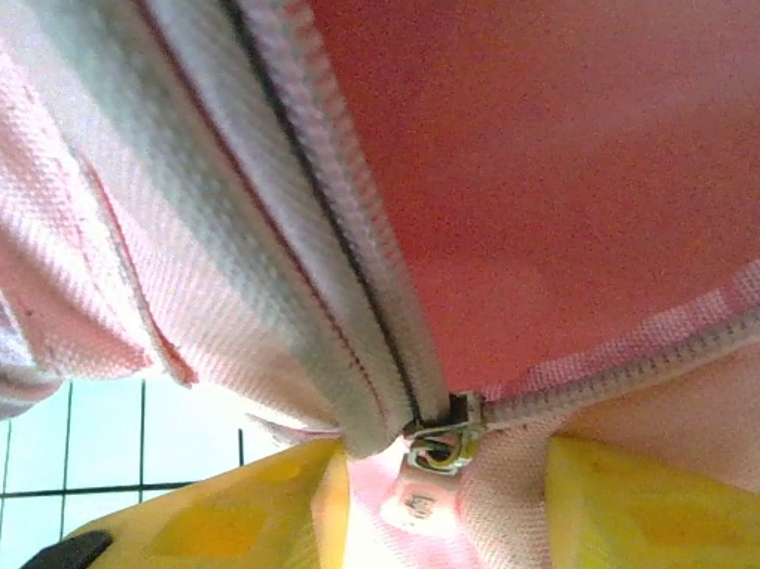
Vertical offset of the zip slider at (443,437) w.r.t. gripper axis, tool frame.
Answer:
Up: 0.6cm.
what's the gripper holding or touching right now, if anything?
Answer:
Pink fabric near the zip pull
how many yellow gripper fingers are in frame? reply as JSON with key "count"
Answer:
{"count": 2}
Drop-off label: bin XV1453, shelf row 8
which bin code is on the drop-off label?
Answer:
The bin code is XV1453.
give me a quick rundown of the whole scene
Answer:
Close-up of a pink fabric item with a partly open zip, showing a darker reddish-pink area through the opening. The metal zip slider and its pale pull tab sit near the bottom centre, between two yellow gripper fingers. A pale surface with dark grid lines shows at the lower left.
